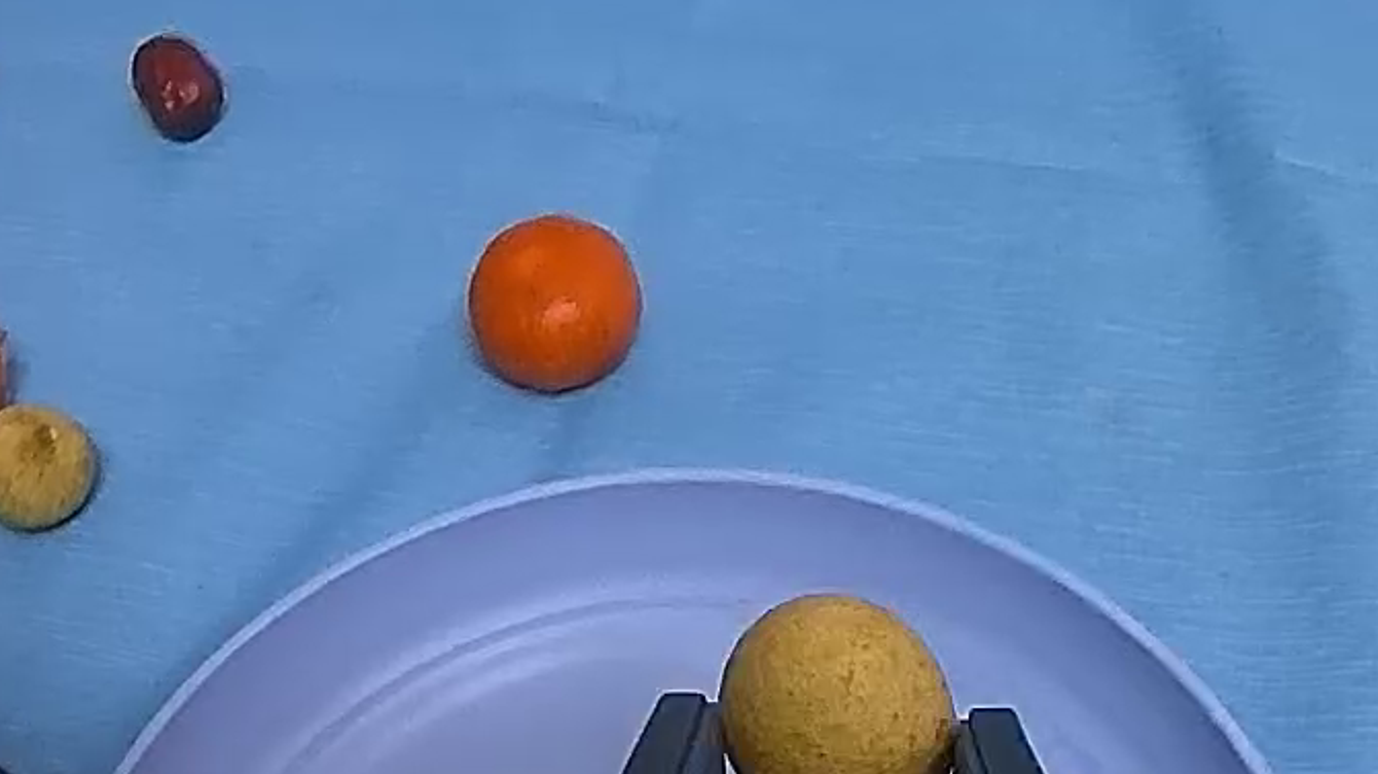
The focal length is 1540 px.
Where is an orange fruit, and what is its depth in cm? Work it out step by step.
Location: (550, 295)
Edge pixels: (526, 220), (581, 386)
Size in pixels = sqrt((581 - 526)^2 + (386 - 220)^2) = 175 px
Real size: about 3.7 cm
Distance from the camera = focal length * real size / size in pixels = 1540 * 3.7 / 175 = 32.6 cm
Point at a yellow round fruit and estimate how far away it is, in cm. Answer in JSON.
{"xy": [836, 713], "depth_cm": 13.8}
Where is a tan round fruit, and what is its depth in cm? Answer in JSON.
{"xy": [35, 462], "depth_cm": 28.4}
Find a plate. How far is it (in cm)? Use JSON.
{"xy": [494, 649], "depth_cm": 26.5}
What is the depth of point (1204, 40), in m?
0.384
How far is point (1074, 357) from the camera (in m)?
0.318
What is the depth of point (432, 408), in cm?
31.7
